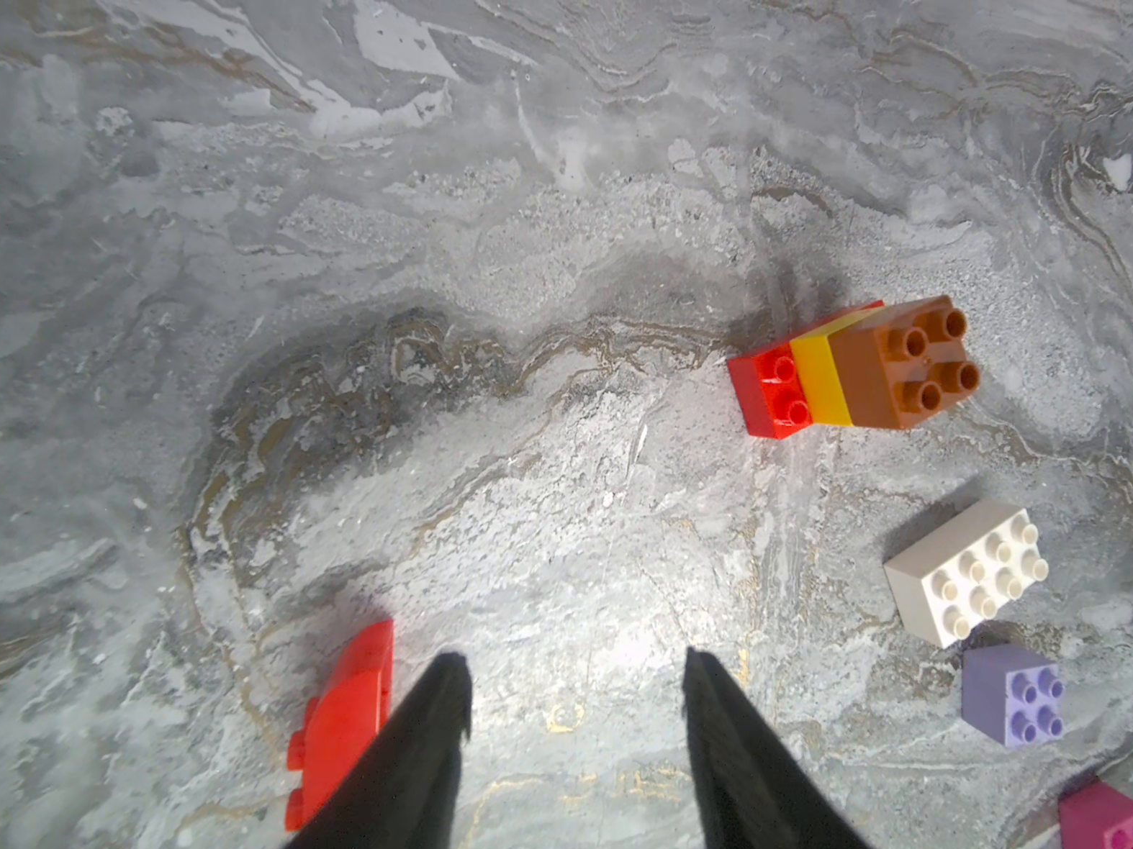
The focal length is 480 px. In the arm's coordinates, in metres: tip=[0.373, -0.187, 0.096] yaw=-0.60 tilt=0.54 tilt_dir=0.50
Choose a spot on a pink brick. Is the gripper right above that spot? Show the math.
Pink brick: pixel (1109, 832)
Spot straight below the gripper: (518, 560)
Error right in the image ~ 0.279 m
Error up in the image ~ -0.139 m
Image right, in the arm's axes = (cos(yaw), sin(yaw)) = (cos(-0.60), sin(-0.60)) = (0.825, -0.565)
Image up, in the arm's axes = (-sin(yaw), cos(yaw)) = (0.565, 0.825)
Move = error right * image right + error up * image up = 0.279 * (0.825, -0.565) + (-0.139) * (0.565, 0.825) = (0.152, -0.272) m
Target = tip + move = (0.373, -0.187) + (0.152, -0.272) = (0.525, -0.459) m
Distance to move = sqrt(0.152**2 + (-0.272)**2) = 0.312 m
Lined up (within 0.02 m)? 0.312 >= 0.02, so no
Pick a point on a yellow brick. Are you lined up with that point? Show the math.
Yellow brick: pixel (816, 370)
Spot straight below the gripper: (518, 560)
Error right in the image ~ 0.103 m
Error up in the image ~ 0.064 m
Image right, in the arm's axes = (cos(yaw), sin(yaw)) = (cos(-0.60), sin(-0.60)) = (0.825, -0.565)
Image up, in the arm's axes = (-sin(yaw), cos(yaw)) = (0.565, 0.825)
Move = error right * image right + error up * image up = 0.103 * (0.825, -0.565) + 0.064 * (0.565, 0.825) = (0.121, -0.005) m
Target = tip + move = (0.373, -0.187) + (0.121, -0.005) = (0.494, -0.192) m
Distance to move = sqrt(0.121**2 + (-0.005)**2) = 0.121 m
Lined up (within 0.02 m)? 0.121 >= 0.02, so no
